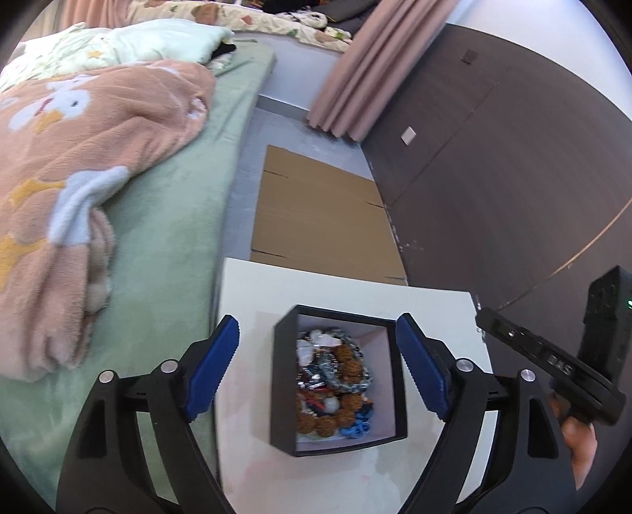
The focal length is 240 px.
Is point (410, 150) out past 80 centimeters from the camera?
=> Yes.
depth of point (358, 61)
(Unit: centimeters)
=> About 107.0 centimeters.
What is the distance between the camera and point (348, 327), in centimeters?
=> That's 22.2 centimeters.
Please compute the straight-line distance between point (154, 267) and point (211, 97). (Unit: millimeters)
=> Best guess: 368 millimeters.
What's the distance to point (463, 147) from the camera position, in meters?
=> It's 0.851 meters away.
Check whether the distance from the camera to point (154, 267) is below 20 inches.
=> Yes.
